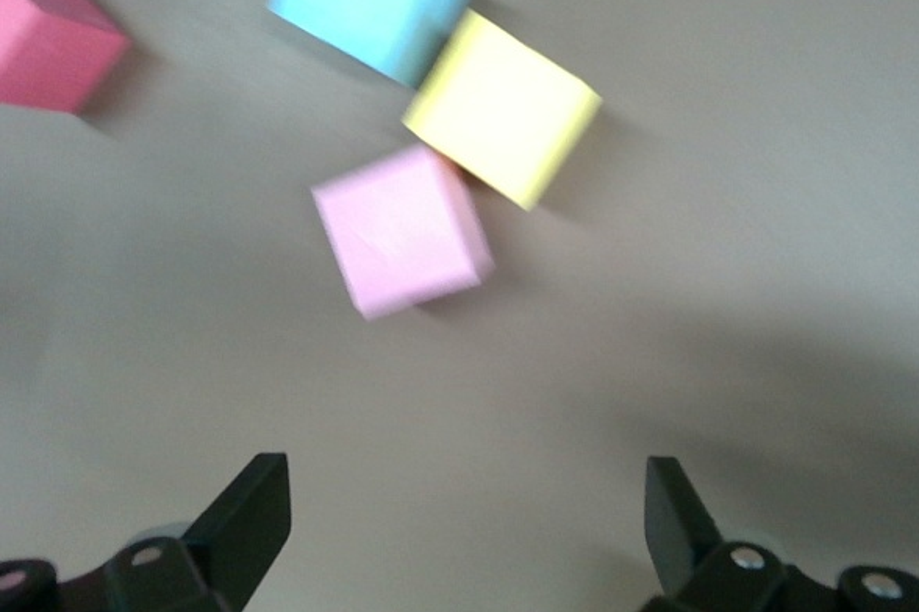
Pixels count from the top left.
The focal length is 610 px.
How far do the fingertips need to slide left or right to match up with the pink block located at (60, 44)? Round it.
Left: 9 inches.
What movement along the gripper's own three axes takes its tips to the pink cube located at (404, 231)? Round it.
Left: 1 inch, up: 3 inches and forward: 5 inches.
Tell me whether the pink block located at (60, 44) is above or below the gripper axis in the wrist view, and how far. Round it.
Up: 6 inches.
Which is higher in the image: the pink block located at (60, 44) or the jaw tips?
The pink block located at (60, 44) is higher in the image.
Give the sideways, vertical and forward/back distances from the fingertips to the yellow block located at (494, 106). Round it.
Right: 0 inches, up: 5 inches and forward: 5 inches.
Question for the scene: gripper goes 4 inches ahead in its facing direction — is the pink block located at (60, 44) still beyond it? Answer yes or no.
Yes.
